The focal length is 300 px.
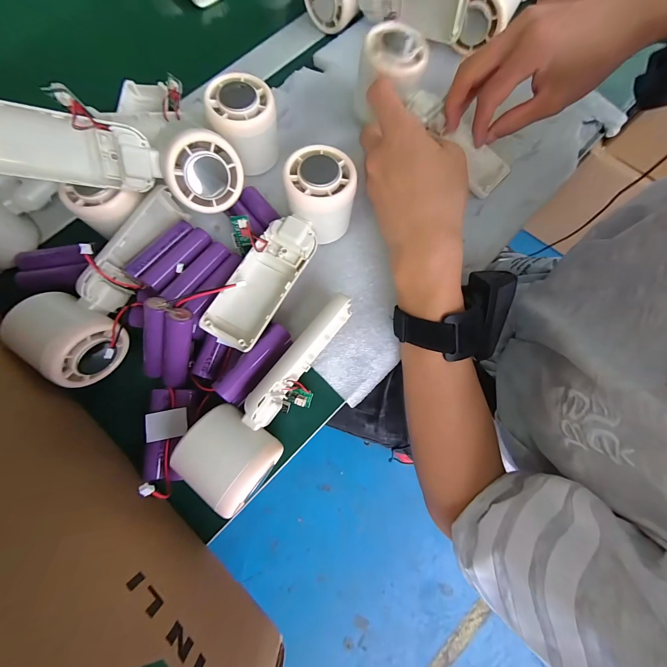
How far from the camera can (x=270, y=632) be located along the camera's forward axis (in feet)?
0.68

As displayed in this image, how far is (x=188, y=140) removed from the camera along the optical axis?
0.682 feet

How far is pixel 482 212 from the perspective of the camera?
0.28 meters

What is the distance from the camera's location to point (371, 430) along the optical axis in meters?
0.45

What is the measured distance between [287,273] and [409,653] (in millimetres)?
1085

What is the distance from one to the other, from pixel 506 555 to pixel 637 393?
11.9cm

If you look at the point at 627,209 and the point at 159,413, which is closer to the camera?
the point at 159,413

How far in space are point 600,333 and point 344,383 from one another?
0.18 metres

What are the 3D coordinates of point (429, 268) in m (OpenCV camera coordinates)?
(0.065, -0.044, 0.204)

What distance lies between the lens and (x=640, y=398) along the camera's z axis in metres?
0.15

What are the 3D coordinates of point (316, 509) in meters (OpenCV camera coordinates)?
(-0.051, 0.533, 0.912)

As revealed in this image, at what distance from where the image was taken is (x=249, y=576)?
85.4 cm

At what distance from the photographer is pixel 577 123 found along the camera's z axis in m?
0.31

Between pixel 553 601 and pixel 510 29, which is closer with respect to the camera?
pixel 553 601

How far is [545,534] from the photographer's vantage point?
0.17m

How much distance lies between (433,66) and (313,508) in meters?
1.02

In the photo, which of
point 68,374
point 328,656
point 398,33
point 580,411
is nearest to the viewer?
point 580,411

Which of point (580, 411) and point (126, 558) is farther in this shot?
point (580, 411)

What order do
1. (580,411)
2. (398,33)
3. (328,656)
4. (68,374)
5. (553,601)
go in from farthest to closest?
1. (328,656)
2. (398,33)
3. (68,374)
4. (580,411)
5. (553,601)

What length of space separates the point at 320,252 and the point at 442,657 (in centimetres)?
112.3

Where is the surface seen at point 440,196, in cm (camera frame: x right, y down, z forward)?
(7.2, -9.2, 20.3)

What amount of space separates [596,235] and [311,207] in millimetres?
296

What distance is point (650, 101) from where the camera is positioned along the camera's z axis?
0.26 metres
